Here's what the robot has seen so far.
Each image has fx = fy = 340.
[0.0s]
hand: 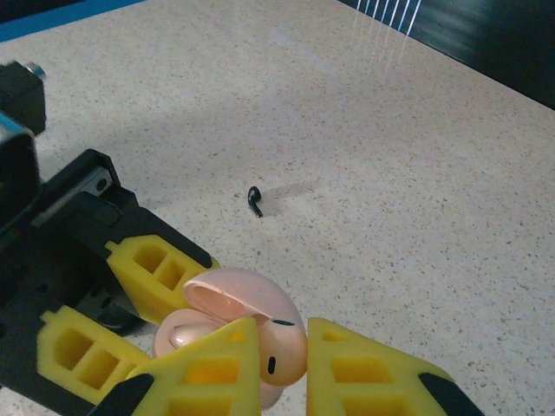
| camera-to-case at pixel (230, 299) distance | 111 mm |
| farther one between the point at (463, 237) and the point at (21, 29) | the point at (21, 29) |
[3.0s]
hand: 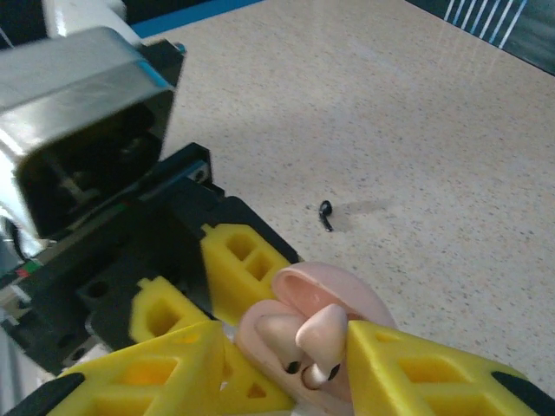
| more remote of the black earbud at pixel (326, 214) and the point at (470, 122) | the point at (470, 122) |
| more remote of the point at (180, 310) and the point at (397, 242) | the point at (397, 242) |
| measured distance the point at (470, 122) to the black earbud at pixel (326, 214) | 240 mm |
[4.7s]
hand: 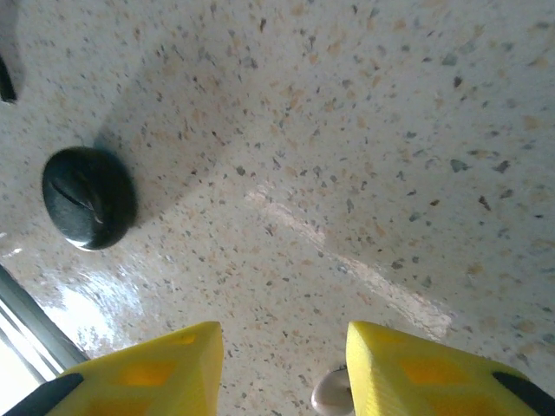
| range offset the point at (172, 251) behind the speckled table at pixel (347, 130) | 55 mm |
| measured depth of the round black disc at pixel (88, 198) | 146 mm |
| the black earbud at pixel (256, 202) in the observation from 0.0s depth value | 349 mm |
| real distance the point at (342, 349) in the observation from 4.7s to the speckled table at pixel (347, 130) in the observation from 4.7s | 79 mm |
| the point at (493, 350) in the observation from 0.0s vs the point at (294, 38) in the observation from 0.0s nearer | the point at (493, 350) in the observation from 0.0s |
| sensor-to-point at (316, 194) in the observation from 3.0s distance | 371 mm |
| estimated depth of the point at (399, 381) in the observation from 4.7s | 60 mm |
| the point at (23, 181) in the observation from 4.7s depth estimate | 208 mm |
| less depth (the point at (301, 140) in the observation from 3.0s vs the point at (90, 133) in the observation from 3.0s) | the point at (90, 133) in the observation from 3.0s |
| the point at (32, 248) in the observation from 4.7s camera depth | 227 mm |
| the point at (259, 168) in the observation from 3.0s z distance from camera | 397 mm |
